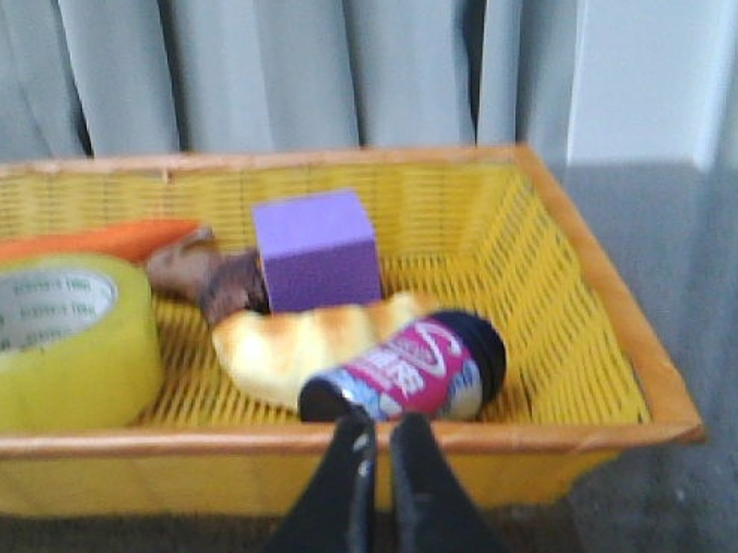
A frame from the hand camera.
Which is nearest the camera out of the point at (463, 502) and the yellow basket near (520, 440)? The point at (463, 502)
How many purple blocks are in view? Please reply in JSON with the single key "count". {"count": 1}
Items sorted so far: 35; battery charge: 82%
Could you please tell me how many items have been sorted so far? 35 items
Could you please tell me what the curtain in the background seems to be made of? Fabric
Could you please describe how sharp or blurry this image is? Somewhat blurry and soft
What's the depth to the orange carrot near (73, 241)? 0.431 m
